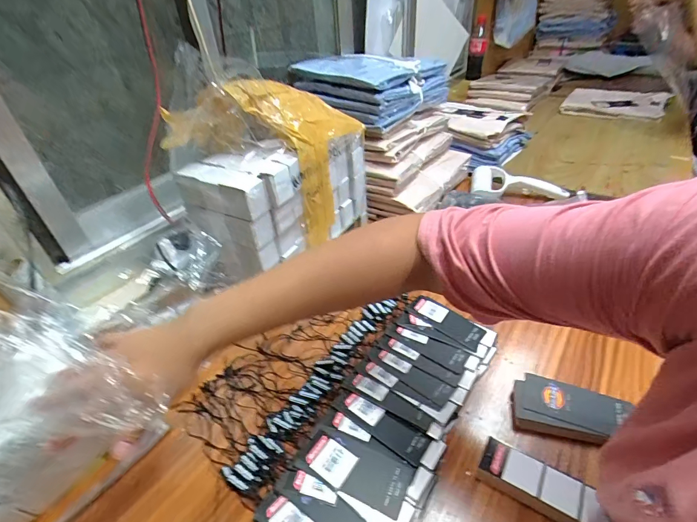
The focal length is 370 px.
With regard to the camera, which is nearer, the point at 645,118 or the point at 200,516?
the point at 200,516

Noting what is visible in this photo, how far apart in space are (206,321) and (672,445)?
336 mm

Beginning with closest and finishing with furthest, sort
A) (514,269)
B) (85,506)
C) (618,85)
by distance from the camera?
(514,269)
(85,506)
(618,85)

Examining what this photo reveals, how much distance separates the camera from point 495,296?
0.939 ft

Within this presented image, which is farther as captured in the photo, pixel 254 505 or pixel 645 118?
pixel 645 118

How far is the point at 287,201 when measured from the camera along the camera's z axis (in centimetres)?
49.2

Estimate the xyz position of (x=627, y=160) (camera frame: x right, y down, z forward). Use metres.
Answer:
(0.671, -0.242, 0.881)

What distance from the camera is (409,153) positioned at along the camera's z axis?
2.416 ft

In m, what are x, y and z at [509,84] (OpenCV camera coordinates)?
(0.555, -0.607, 1.262)

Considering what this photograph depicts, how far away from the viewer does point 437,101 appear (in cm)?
79.4

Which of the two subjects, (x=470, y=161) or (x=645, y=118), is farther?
(x=645, y=118)

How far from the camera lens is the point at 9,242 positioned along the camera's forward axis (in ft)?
1.367

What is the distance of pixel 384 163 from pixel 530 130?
602 millimetres

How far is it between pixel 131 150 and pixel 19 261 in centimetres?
28.9

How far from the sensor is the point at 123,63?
1.967ft

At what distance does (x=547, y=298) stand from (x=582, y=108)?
122.6 centimetres

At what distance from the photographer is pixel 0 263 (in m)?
0.407

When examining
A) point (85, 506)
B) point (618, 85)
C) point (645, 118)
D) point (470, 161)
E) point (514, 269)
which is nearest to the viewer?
point (514, 269)

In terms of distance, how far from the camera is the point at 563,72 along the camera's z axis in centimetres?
146.4

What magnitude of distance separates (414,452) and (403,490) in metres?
0.037

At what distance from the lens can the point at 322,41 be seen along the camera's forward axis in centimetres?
79.4

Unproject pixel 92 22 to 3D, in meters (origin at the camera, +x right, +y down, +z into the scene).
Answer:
(-0.390, -0.365, 0.560)

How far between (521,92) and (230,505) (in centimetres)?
141.6
